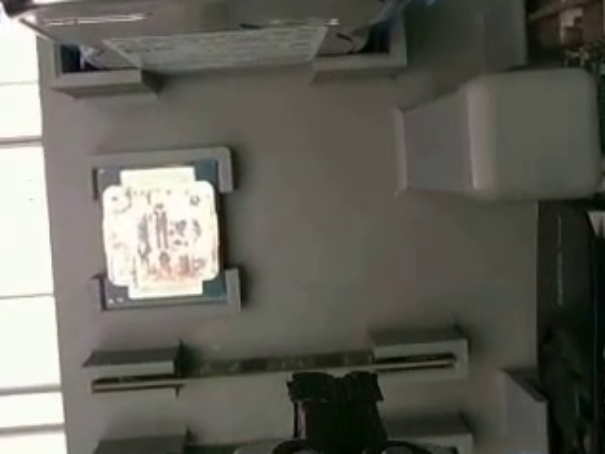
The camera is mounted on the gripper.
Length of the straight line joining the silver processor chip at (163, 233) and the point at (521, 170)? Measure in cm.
Around 15.8 centimeters, point to point.
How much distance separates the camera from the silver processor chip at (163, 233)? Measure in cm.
The depth is 28.6 centimeters.
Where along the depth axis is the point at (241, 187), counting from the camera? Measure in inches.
Its depth is about 11.7 inches.
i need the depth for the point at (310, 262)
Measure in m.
Somewhere near 0.302 meters.
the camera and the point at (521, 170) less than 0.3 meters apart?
yes
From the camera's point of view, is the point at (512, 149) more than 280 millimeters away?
no
